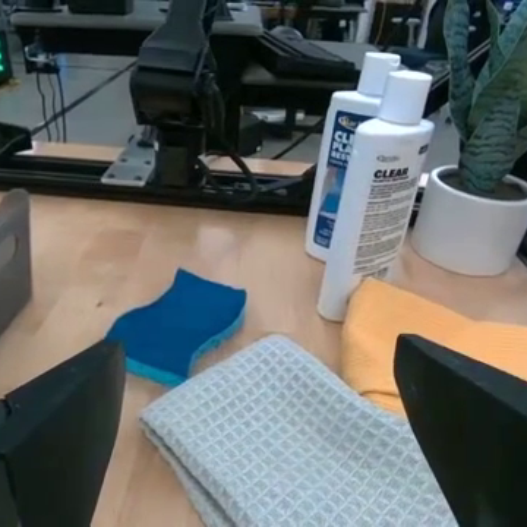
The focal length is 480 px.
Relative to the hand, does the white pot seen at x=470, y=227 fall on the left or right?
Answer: right
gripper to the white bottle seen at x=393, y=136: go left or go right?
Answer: right
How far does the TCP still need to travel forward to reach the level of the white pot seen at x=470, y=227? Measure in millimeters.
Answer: 308 mm
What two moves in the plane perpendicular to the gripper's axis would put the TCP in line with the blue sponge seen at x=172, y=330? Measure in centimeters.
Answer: left 3.9 cm, then down 9.7 cm
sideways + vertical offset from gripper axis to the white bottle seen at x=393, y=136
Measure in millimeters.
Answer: right 102 mm, then up 32 mm
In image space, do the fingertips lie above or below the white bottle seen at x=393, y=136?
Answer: below
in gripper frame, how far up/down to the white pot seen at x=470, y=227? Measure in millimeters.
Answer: down 53 mm
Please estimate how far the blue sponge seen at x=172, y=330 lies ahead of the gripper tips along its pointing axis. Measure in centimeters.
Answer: 19.9 cm
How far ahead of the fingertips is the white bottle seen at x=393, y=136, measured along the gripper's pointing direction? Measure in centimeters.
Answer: 21.1 cm
